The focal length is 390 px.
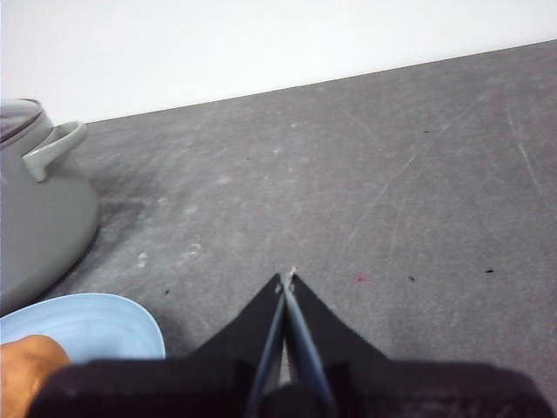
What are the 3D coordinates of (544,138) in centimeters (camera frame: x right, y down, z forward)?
(26.4, -7.1, 40.2)

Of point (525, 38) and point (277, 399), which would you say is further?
point (525, 38)

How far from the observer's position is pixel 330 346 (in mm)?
84

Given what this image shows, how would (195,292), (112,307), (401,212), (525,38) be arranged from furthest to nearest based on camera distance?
(525,38), (401,212), (195,292), (112,307)

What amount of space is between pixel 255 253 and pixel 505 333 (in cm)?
19.5

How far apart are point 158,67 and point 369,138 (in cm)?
46.2

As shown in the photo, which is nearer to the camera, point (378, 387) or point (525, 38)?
point (378, 387)

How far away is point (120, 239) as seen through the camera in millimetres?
411

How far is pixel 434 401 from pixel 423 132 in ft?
1.489

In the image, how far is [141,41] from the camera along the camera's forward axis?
0.717 m

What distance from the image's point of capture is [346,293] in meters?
0.285

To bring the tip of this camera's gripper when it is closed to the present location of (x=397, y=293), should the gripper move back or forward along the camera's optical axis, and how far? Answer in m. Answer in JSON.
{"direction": "forward", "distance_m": 0.142}

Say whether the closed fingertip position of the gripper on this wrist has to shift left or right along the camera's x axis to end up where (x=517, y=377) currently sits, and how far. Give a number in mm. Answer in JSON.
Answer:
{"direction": "right", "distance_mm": 33}

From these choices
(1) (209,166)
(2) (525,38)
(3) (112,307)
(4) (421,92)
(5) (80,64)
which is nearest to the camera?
(3) (112,307)

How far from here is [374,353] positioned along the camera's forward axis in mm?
82

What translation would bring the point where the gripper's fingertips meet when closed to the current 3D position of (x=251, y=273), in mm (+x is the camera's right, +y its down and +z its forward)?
(-28, 29, 190)

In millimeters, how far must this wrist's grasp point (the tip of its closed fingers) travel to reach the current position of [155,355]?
168

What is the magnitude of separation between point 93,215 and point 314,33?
490 millimetres

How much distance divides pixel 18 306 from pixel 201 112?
0.471 m

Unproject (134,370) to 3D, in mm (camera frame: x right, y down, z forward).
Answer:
(-21, 23, 55)

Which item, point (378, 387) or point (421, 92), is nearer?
point (378, 387)

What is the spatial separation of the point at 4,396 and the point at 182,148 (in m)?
0.432

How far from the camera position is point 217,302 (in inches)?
12.02

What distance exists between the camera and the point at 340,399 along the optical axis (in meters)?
0.064

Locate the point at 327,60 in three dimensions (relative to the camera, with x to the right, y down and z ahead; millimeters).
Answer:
(76, -265, 708)

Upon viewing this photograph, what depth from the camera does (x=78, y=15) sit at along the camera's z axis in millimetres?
700

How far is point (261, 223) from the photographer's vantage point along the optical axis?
0.382 m
